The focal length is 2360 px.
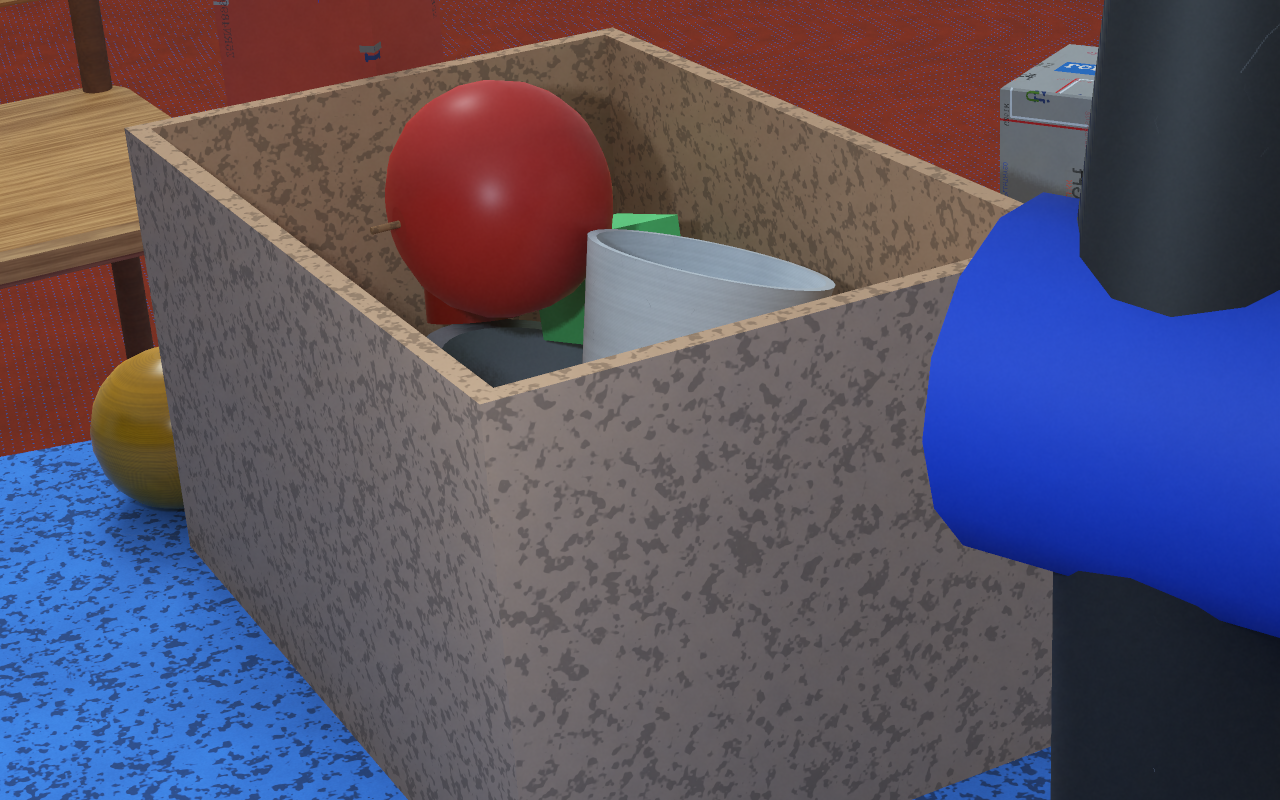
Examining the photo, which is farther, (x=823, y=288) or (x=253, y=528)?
(x=253, y=528)

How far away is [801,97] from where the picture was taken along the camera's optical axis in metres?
3.640

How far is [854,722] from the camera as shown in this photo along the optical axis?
0.707 meters

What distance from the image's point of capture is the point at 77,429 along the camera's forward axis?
104.61 inches

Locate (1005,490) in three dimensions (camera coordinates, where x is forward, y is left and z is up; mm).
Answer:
(516, -80, -20)

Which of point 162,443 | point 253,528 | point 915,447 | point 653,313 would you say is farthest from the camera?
point 162,443

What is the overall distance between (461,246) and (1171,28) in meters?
0.336

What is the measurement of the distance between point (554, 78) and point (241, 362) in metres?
0.198

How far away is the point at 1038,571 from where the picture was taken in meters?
0.724

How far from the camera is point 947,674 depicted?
71.9cm

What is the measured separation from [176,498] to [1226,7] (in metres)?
0.555

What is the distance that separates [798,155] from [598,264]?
10.0 cm

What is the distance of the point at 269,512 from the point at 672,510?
20.9cm

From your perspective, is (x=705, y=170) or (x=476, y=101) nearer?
(x=476, y=101)

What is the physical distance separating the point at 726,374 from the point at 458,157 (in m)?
0.169

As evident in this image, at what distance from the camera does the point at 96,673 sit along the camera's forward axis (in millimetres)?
833

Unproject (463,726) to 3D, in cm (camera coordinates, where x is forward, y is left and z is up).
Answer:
(68.1, 5.1, -9.4)

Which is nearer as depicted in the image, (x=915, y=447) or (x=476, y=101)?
(x=915, y=447)

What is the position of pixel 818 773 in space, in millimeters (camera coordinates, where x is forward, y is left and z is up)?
(707, -53, -112)

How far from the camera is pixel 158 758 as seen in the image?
0.779 metres

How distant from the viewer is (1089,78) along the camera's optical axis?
86.8 cm

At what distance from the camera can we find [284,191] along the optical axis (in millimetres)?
880

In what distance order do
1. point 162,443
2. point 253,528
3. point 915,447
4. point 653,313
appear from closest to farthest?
point 915,447, point 653,313, point 253,528, point 162,443
